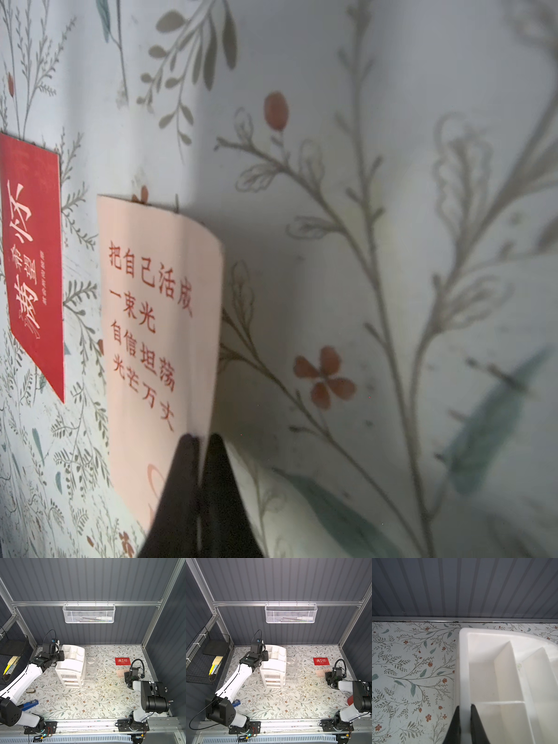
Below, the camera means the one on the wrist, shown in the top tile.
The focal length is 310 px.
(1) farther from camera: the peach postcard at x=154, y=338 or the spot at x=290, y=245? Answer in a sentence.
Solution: Checking the peach postcard at x=154, y=338 against the spot at x=290, y=245, the farther from the camera turns out to be the peach postcard at x=154, y=338.
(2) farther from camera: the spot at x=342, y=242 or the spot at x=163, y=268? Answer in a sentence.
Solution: Checking the spot at x=342, y=242 against the spot at x=163, y=268, the farther from the camera turns out to be the spot at x=163, y=268.
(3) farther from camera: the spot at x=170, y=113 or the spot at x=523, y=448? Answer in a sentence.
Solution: Checking the spot at x=170, y=113 against the spot at x=523, y=448, the farther from the camera turns out to be the spot at x=170, y=113.
